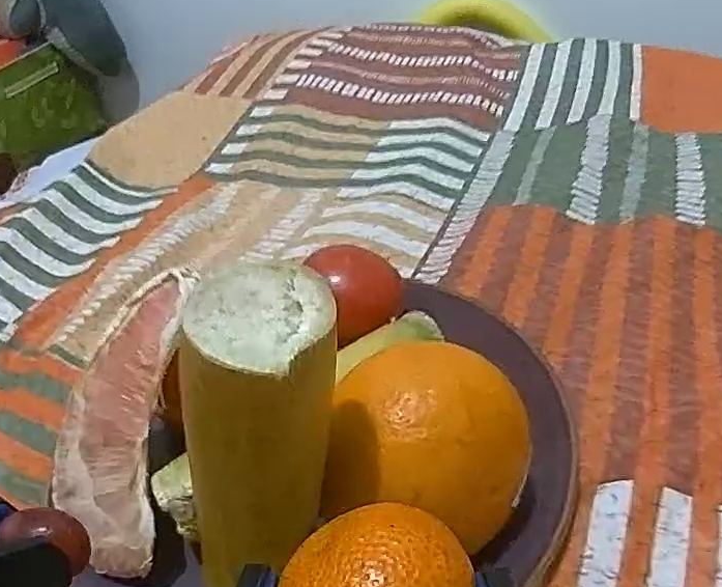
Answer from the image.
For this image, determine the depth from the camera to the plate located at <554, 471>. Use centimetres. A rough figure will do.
20 cm
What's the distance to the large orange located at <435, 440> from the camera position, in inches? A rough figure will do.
6 in
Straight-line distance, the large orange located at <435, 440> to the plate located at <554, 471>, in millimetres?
61 mm
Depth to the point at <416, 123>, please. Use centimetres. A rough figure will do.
47 cm
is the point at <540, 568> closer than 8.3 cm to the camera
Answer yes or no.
No
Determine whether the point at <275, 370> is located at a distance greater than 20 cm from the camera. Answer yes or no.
No
